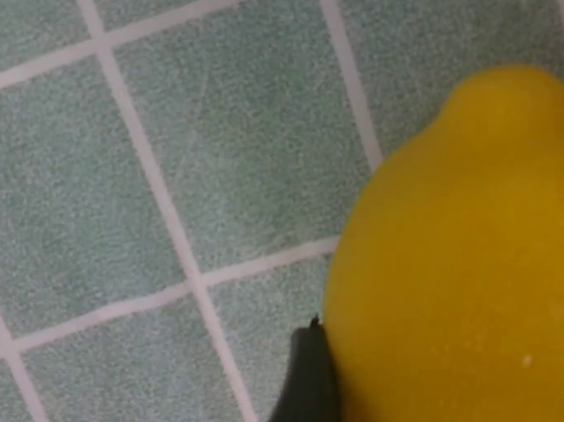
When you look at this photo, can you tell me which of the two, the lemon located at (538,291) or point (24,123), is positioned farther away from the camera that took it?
Point (24,123) is further away.

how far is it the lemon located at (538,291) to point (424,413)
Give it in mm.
I get 19 millimetres.

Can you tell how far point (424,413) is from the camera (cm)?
8.9 centimetres, roughly.

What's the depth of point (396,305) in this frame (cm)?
I'd say 9.4 centimetres.

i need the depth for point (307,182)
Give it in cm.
The depth is 13.7 centimetres.

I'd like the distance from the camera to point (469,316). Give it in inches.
Somewhere near 3.5 inches.

